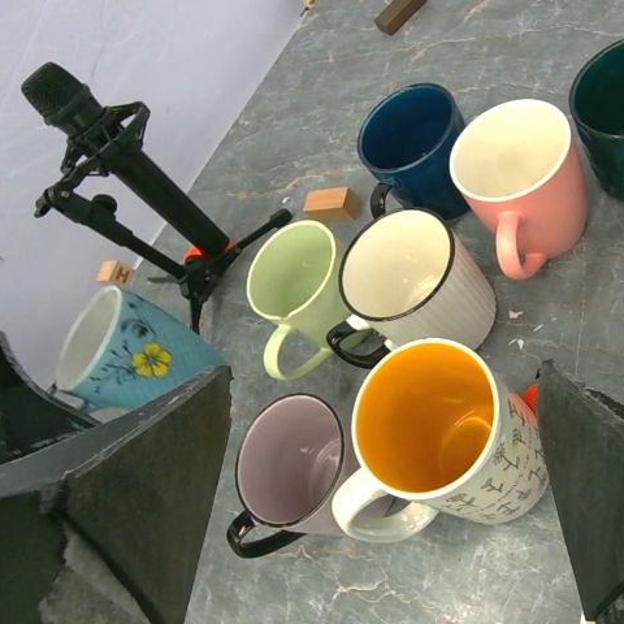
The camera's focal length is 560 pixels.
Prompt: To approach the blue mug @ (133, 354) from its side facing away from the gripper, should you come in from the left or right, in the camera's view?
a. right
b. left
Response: b

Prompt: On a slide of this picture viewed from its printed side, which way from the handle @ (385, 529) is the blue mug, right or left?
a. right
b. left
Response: b

